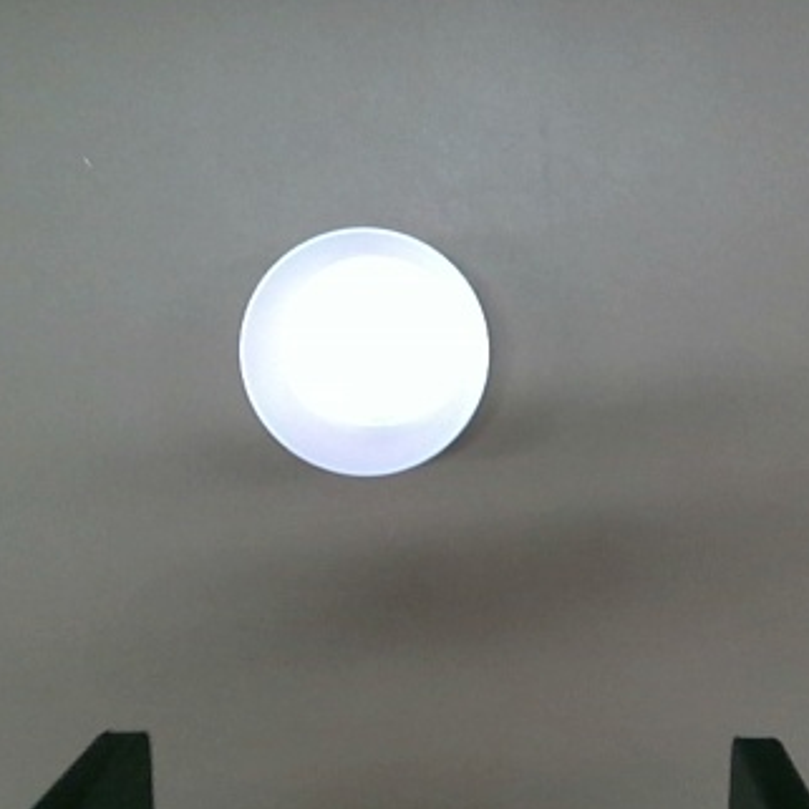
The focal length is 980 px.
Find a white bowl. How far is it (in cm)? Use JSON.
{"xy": [366, 354], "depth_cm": 51.4}
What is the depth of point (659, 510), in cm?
52.9
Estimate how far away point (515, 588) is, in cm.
53.0
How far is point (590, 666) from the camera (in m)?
0.536
